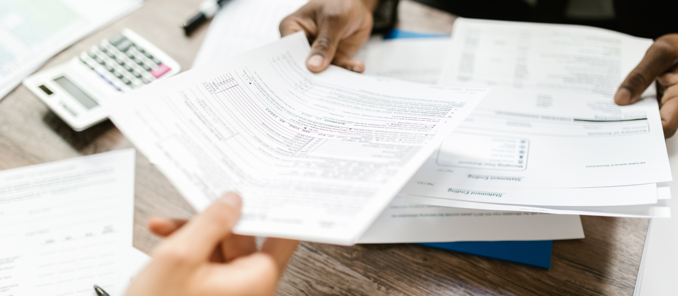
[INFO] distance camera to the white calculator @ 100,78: 0.429 m
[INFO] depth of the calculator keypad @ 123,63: 0.444 m
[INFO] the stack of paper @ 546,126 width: 0.195 m
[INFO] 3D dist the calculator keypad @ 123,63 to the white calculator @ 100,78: 0.029 m
